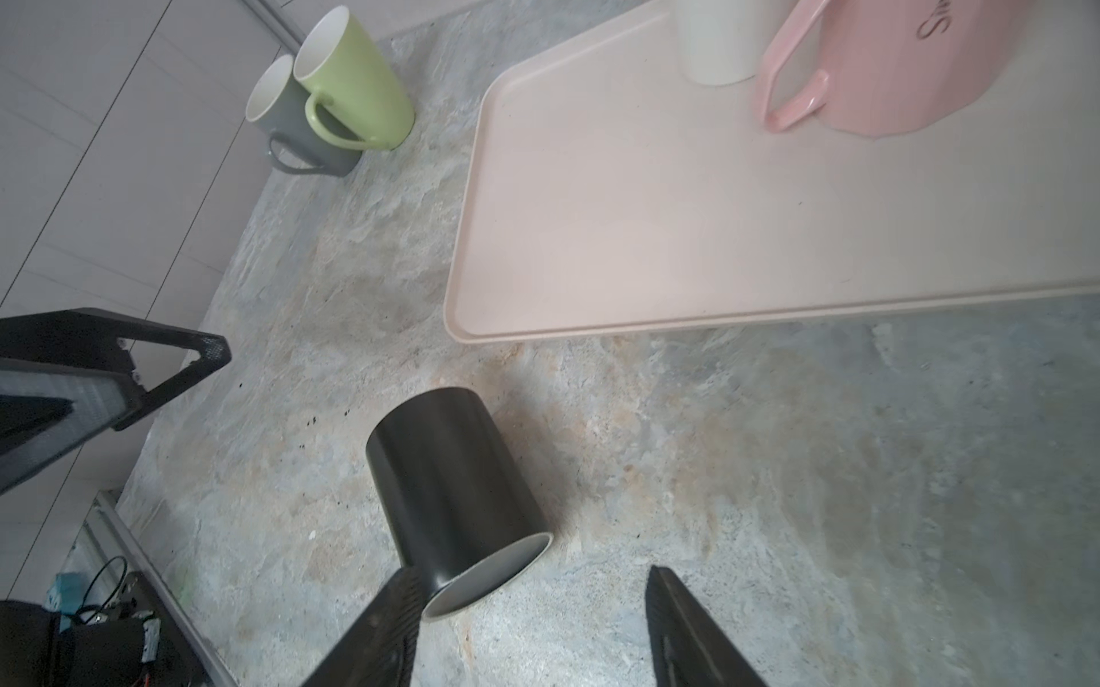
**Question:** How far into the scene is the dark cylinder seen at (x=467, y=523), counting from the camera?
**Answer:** Roughly 20.4 centimetres.

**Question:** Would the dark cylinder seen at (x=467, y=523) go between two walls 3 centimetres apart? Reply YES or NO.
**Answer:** NO

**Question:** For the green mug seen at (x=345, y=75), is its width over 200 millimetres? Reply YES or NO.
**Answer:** NO

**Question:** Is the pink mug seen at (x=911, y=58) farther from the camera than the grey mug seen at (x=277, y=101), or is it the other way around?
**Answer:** My answer is the grey mug.

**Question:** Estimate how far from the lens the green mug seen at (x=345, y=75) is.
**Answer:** Maybe 39.6 centimetres.

